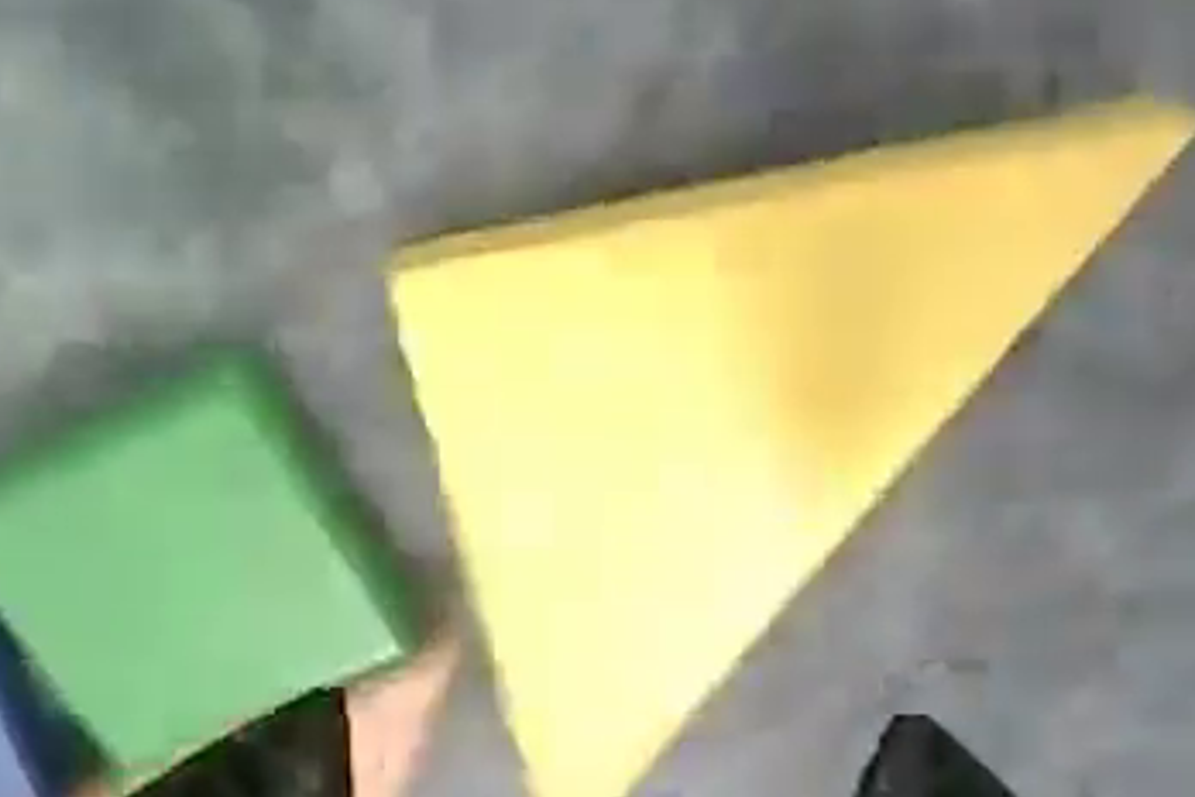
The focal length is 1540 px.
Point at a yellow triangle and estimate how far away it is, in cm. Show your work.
Pixel: (671, 389)
Edges: (563, 216), (880, 489)
Size in pixels = √((880 − 563)² + (489 − 216)²) = 418 px
True size ≈ 3.6 cm
Distance = focal length × true size ÷ size in pixels = 1540 × 3.6 ÷ 418 = 13.3 cm
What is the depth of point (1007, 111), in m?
0.138
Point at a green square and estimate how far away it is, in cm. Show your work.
Pixel: (183, 565)
Edges: (28, 654), (346, 484)
Size in pixels = √((346 − 28)² + (654 − 484)²) = 361 px
True size ≈ 3.5 cm
Distance = focal length × true size ÷ size in pixels = 1540 × 3.5 ÷ 361 = 14.9 cm
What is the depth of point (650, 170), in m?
0.142
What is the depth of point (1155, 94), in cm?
13.7
